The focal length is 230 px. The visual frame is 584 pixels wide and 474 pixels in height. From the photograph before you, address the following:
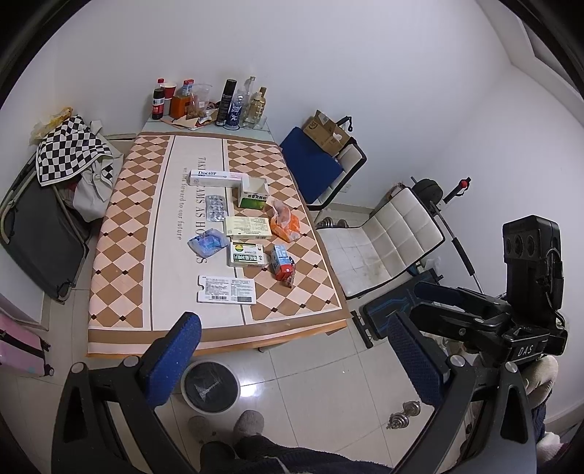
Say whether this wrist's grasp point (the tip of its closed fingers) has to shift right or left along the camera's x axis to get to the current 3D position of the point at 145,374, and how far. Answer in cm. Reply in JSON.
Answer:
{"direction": "left", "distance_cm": 5.5}

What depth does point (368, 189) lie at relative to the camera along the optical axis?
2.039m

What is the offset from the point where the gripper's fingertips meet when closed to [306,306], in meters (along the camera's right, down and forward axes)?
(0.038, 0.127, 0.479)

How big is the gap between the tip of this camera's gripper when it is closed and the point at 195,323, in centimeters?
5.7

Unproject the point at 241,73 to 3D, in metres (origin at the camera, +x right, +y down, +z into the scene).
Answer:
(-0.274, -0.918, 0.893)

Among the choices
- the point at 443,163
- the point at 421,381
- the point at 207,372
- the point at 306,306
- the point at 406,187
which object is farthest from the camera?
the point at 443,163

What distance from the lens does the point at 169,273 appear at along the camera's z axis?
1.667 ft

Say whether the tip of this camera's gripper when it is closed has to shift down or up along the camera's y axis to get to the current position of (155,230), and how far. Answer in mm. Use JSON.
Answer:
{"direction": "up", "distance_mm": 86}

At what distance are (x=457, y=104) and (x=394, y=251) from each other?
4.806 feet

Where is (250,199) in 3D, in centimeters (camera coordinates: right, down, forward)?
(-13.8, -15.6, 70.6)

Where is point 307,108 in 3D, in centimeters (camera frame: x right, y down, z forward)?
(9.0, -85.7, 118.6)

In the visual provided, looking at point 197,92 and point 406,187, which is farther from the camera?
point 406,187

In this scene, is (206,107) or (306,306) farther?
(206,107)

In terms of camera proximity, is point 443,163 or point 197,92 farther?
point 443,163

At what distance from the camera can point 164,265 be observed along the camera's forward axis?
51.1 cm

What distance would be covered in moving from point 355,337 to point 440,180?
163.2 centimetres

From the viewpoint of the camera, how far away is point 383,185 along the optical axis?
79.81 inches

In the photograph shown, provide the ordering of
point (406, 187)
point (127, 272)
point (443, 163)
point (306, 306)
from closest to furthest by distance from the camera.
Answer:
point (127, 272), point (306, 306), point (406, 187), point (443, 163)

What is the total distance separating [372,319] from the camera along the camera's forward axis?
58.86 inches

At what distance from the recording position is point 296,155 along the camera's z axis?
131.6 cm

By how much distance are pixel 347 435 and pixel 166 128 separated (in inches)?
78.60

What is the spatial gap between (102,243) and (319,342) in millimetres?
1286

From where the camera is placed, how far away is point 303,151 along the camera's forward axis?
1285 mm

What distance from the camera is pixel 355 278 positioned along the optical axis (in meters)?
1.176

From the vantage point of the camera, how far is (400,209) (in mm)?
1221

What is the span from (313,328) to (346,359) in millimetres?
967

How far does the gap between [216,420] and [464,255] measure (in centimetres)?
202.4
